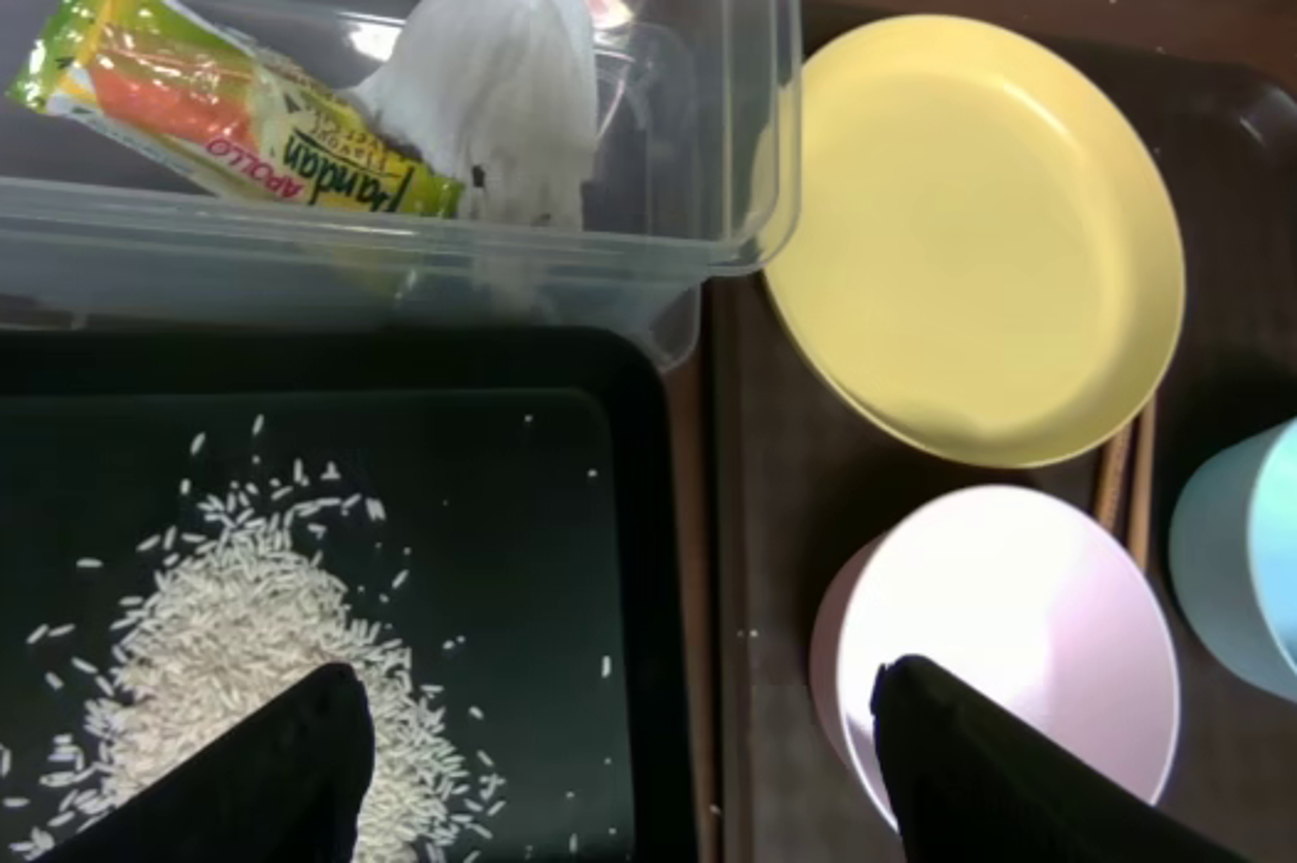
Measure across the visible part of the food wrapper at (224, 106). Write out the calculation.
True size ≈ 13.2 cm
Opposite edges: (47, 25), (455, 212)
Apparent size = √((455 - 47)² + (212 - 25)²) = 449 px
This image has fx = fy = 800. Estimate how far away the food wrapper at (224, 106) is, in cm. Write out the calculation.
Distance = focal length × true size / apparent size = 800 × 13.2 / 449 = 23.5 cm
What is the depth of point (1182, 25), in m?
0.375
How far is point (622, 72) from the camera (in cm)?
30.2
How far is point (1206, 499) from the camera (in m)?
0.302
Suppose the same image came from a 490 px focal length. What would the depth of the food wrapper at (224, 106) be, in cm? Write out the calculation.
Distance = focal length × true size / apparent size = 490 × 13.2 / 449 = 14.4 cm
